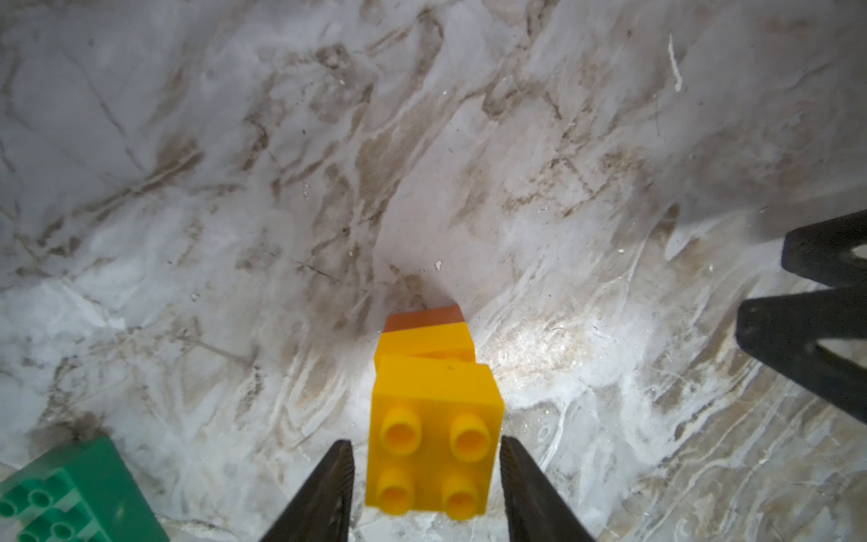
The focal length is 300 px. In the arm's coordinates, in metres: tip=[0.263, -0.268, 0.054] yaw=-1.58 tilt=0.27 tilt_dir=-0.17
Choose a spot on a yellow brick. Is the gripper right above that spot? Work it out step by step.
Yellow brick: at (438, 401)
Where the gripper would land: (428, 454)
Error right in the picture: about 0.001 m
Error up in the picture: about 0.029 m
Picture right, in the arm's axes = (cos(yaw), sin(yaw)) = (cos(-1.58), sin(-1.58)) = (-0.009, -1.000)
Picture up, in the arm's axes = (-sin(yaw), cos(yaw)) = (1.000, -0.009)
Move = error right * picture right + error up * picture up = 0.001 * (-0.009, -1.000) + 0.029 * (1.000, -0.009) = (0.029, -0.001) m
New position = tip + move = (0.263, -0.268) + (0.029, -0.001) = (0.292, -0.269) m
Distance to move = sqrt(0.029^2 + (-0.001)^2) = 0.029 m
Lined up (within 0.02 m)? 0.029 >= 0.02, so no
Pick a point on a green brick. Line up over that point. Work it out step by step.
Green brick: at (73, 497)
Where the gripper would land: (428, 454)
Error right in the picture: about -0.151 m
Error up in the picture: about -0.040 m
Picture right, in the arm's axes = (cos(yaw), sin(yaw)) = (cos(-1.58), sin(-1.58)) = (-0.009, -1.000)
Picture up, in the arm's axes = (-sin(yaw), cos(yaw)) = (1.000, -0.009)
Move = error right * picture right + error up * picture up = -0.151 * (-0.009, -1.000) + (-0.040) * (1.000, -0.009) = (-0.039, 0.151) m
New position = tip + move = (0.263, -0.268) + (-0.039, 0.151) = (0.224, -0.117) m
Distance to move = sqrt((-0.039)^2 + 0.151^2) = 0.156 m
Lined up before moving (within 0.02 m)? 0.156 >= 0.02, so no
